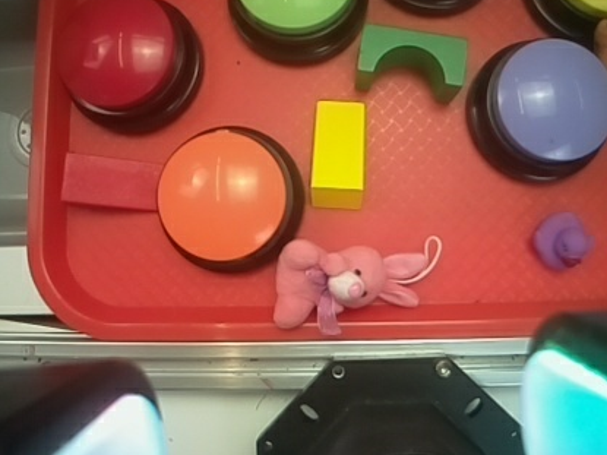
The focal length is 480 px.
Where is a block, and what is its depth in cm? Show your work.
Position in the image: (338, 154)
Edge pixels: (336, 208), (341, 101)
Size in the image = sqrt((341 - 336)**2 + (208 - 101)**2) = 107 px
True size ~ 6.4 cm
Depth = focal length * true size / size in the image = 480 * 6.4 / 107 = 28.7 cm
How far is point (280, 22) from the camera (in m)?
0.27
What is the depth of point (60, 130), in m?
0.29
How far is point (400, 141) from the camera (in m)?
0.30
